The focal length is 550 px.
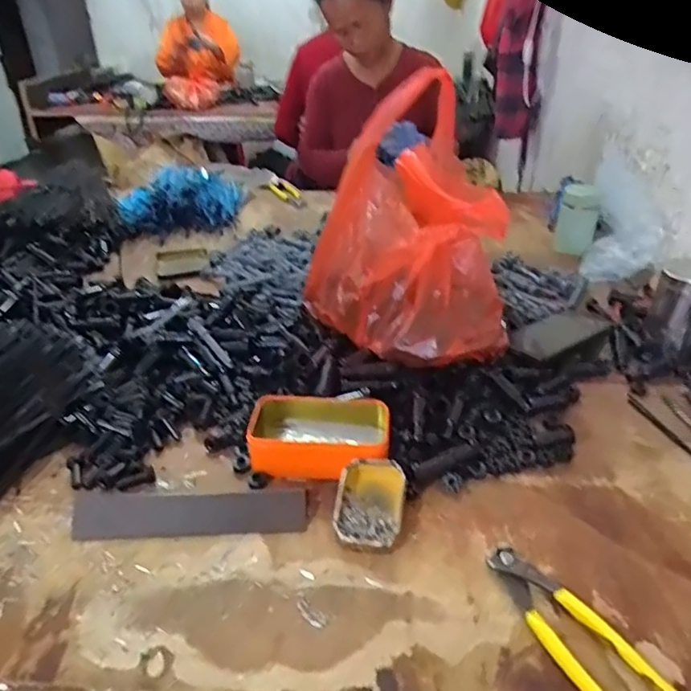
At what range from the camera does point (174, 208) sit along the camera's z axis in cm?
111.6

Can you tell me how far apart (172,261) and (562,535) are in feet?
2.65

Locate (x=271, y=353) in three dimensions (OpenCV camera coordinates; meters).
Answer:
(-0.095, 0.011, 0.704)

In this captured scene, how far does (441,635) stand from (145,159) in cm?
243.6

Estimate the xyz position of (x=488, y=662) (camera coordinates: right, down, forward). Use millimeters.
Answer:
(108, 238, 413)

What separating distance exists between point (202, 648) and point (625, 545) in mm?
371

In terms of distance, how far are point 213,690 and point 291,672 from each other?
0.06 metres

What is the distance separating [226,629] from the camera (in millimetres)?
446

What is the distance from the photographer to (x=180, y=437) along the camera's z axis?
62.8cm

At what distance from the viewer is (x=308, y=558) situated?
0.50 m

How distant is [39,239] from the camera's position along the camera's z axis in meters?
1.04

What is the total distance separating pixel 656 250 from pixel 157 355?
764 mm

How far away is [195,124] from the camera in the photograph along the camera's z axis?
2.26m

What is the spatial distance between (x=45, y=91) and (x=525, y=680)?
2717mm

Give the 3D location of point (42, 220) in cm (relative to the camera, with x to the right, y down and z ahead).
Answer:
(-59.4, -24.5, 107.6)

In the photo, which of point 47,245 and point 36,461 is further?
point 47,245

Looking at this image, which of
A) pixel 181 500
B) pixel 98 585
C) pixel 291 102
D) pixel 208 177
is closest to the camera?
pixel 98 585

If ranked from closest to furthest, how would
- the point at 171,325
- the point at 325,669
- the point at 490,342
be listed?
the point at 325,669
the point at 490,342
the point at 171,325

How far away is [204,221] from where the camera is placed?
1.13 meters

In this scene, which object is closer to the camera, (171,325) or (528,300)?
(171,325)

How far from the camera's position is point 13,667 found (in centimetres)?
42.1

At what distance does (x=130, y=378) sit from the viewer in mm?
681
